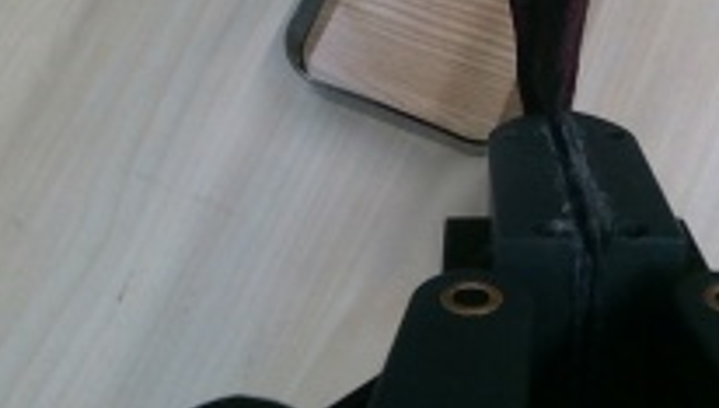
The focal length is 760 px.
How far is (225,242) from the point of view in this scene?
1.050ft

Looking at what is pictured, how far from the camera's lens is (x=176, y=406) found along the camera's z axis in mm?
315

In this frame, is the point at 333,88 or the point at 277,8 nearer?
the point at 333,88

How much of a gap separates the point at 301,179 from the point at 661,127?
151 mm

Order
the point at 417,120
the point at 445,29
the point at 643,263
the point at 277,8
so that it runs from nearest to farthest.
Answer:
the point at 643,263 < the point at 417,120 < the point at 445,29 < the point at 277,8

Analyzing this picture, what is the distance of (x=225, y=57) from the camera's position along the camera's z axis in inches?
12.99

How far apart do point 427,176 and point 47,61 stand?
0.552ft

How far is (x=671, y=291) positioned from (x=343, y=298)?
0.240 metres

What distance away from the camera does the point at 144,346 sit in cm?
32.0

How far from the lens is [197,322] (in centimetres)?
31.8

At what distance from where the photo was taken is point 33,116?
33.8cm

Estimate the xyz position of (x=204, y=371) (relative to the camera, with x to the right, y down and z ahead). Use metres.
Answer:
(-0.058, 0.064, 0.315)

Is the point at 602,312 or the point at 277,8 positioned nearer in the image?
the point at 602,312

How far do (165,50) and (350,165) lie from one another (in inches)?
3.70

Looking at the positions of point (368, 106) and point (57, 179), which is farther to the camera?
point (57, 179)

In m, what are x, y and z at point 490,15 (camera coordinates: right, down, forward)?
(0.055, -0.079, 0.307)

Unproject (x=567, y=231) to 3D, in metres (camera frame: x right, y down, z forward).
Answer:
(0.023, 0.003, 0.081)

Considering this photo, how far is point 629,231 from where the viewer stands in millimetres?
80

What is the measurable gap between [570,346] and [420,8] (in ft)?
0.818

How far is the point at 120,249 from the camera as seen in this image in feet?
1.068

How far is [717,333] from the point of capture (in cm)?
6.6

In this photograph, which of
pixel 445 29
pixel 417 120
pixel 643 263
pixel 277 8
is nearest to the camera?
pixel 643 263

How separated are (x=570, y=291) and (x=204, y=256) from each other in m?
0.254
